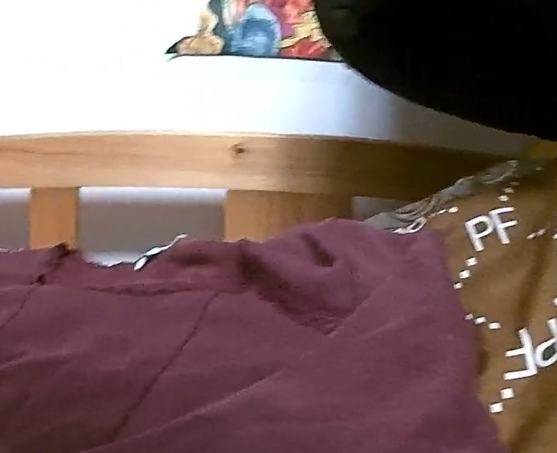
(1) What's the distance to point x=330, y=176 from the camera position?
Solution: about 53.0 centimeters
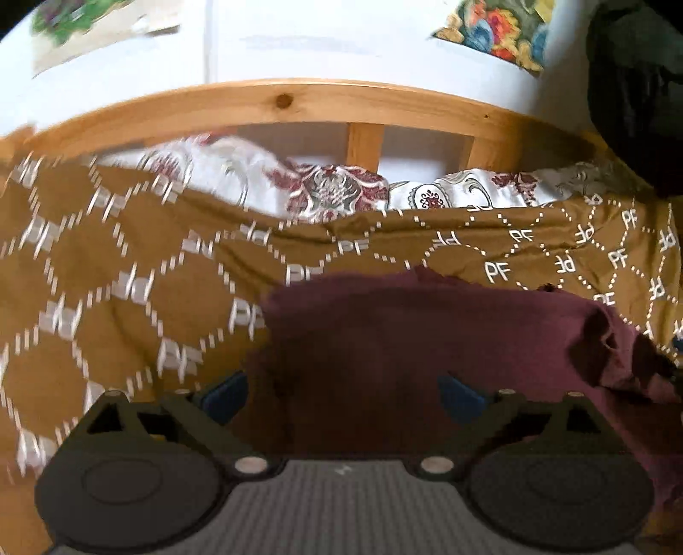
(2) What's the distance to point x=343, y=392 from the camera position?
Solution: about 20.8 centimeters
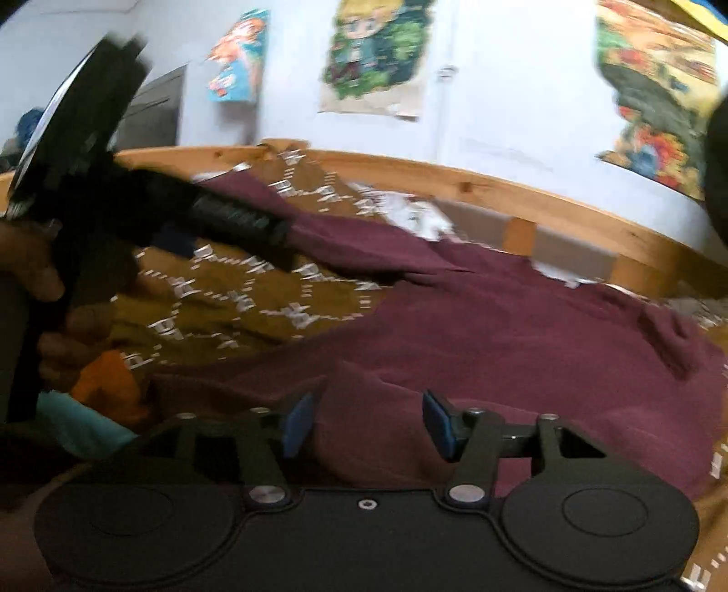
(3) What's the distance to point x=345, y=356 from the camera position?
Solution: about 31.4 centimeters
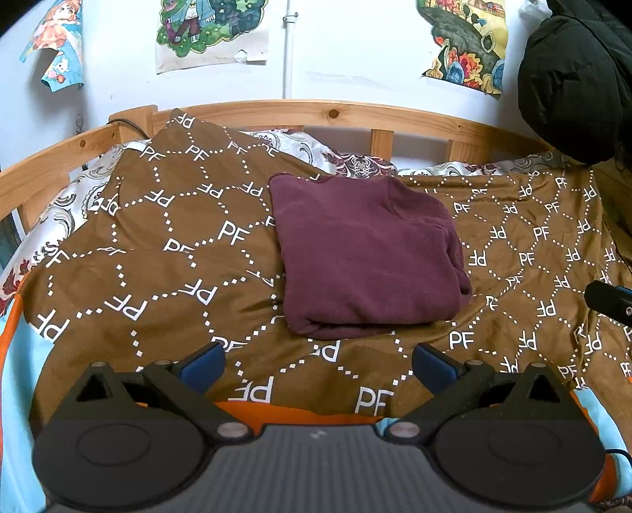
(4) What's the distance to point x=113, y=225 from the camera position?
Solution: about 26.2 centimeters
